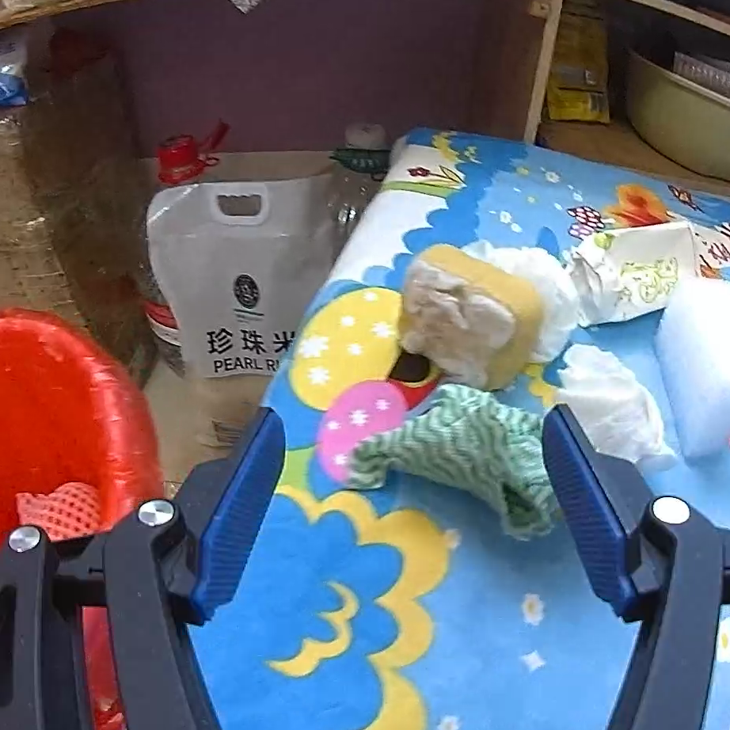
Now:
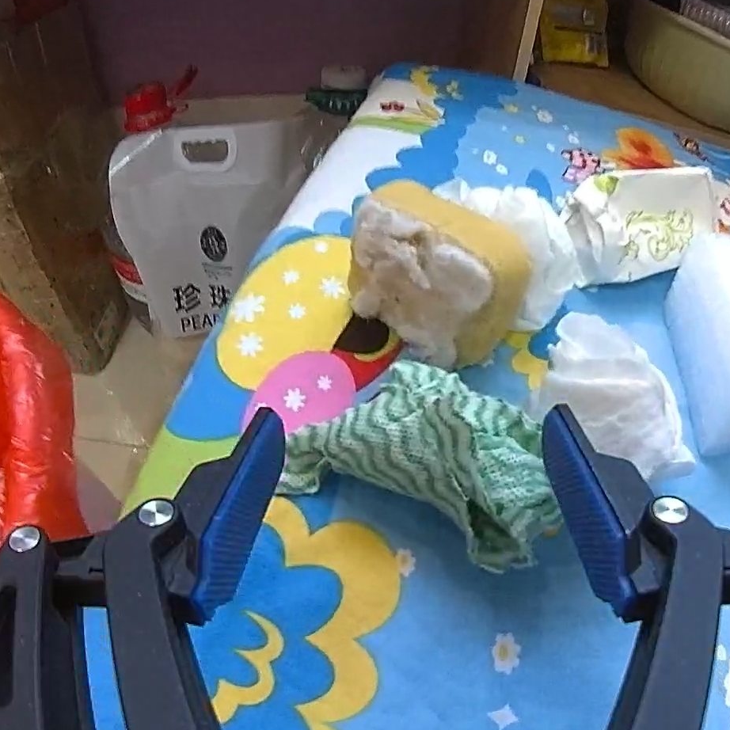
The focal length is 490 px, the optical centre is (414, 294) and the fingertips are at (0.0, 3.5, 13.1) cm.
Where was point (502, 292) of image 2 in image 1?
[522, 331]
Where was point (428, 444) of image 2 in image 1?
[471, 441]
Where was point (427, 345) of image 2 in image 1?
[463, 374]
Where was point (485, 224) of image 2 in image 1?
[508, 279]
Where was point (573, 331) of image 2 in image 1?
[577, 358]
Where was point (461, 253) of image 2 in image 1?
[491, 302]
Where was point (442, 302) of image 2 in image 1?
[476, 340]
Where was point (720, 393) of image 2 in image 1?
[699, 409]
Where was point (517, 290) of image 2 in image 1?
[533, 330]
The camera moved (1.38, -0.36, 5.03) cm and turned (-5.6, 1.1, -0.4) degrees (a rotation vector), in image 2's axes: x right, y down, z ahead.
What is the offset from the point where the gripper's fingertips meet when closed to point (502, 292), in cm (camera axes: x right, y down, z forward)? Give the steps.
In image 1: (522, 331)
Lens distortion: too large to triangulate
Depth by eye ~ 16.0 cm
Right of the camera = (x - centre x) * depth / focal length = (502 - 414) * 16.0 / 490 = 2.9 cm
Down from the camera = (y - centre y) * depth / focal length = (292 - 294) * 16.0 / 490 = -0.1 cm
From the fingertips = (right, down, depth) - fingertips = (2.9, -0.1, 16.0) - (0.0, 3.5, 13.1) = (2.9, -3.6, 2.9) cm
Between the fingers? no
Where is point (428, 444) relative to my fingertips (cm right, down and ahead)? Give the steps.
In image 1: (471, 441)
Lens distortion: small
With the camera's turn undone = (471, 441) rotated by (5.6, -1.1, 0.4) degrees = (459, 390)
Shift in y = 390 - 444 = -54 px
Pixels from centre = 390 - 294 = 96 px
Depth = (focal length * move down - pixels from centre * move ahead) / shift = (490 * (-0.36) - 96 * 5.03) / (-54) = (-176.4 - 482.88) / (-54) = -659.28 / (-54) = 12.2 cm
Right of the camera ~ 0.4 cm
Down from the camera ~ 3.9 cm
From the fingertips = (right, down, depth) - fingertips = (0.4, 3.9, 12.2) - (0.0, 3.5, 13.1) = (0.4, 0.4, -0.9) cm
Between the fingers? yes
